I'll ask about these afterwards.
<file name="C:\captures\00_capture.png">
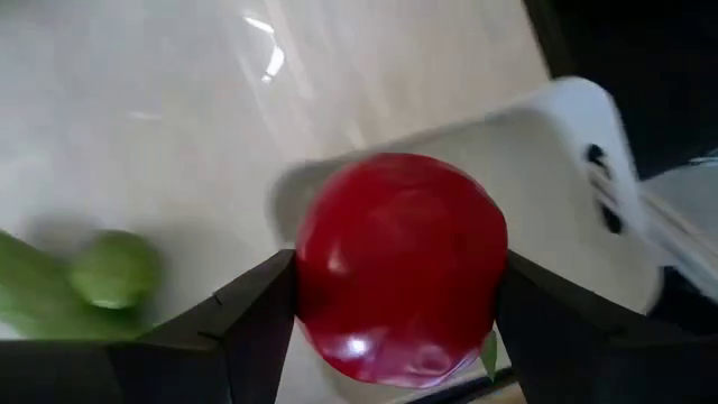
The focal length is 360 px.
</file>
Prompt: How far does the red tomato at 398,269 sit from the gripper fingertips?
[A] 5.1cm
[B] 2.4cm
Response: B

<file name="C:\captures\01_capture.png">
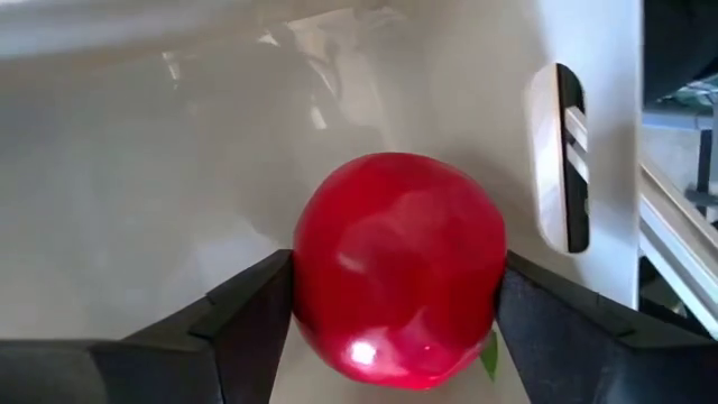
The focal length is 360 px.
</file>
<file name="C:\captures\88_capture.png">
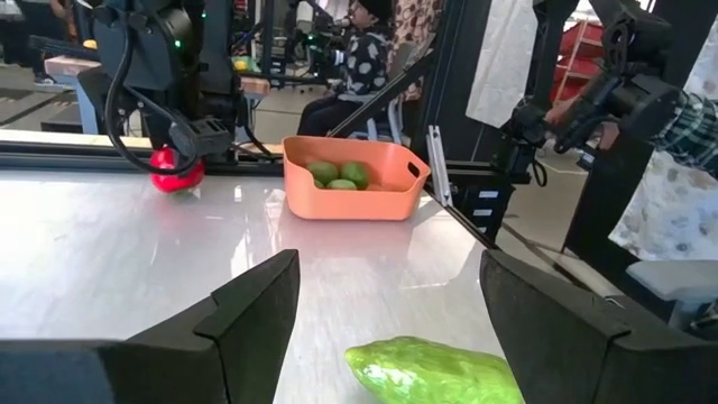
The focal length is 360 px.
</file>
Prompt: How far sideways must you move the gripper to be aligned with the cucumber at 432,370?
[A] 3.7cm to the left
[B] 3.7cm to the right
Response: B

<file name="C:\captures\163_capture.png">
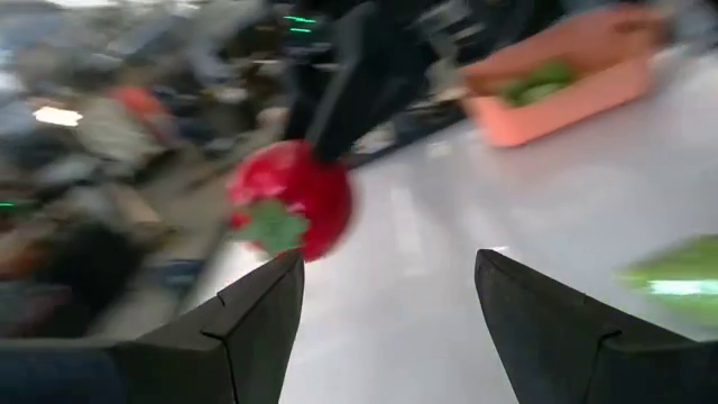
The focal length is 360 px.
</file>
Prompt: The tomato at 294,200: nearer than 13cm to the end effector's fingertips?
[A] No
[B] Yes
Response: B

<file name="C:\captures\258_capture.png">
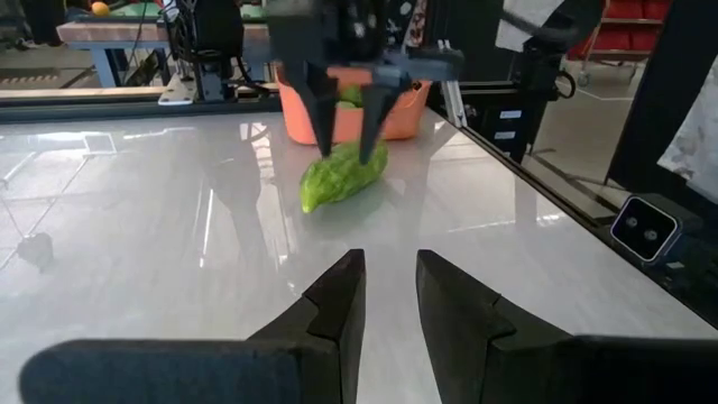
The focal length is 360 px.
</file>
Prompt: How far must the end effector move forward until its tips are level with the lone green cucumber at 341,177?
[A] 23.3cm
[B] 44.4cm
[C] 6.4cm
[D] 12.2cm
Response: A

